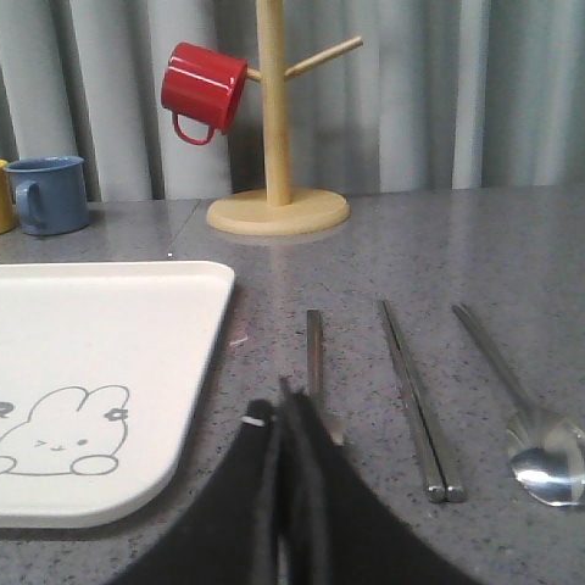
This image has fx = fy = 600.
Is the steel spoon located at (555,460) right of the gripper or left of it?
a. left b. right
b
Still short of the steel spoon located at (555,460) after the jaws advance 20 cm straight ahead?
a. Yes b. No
b
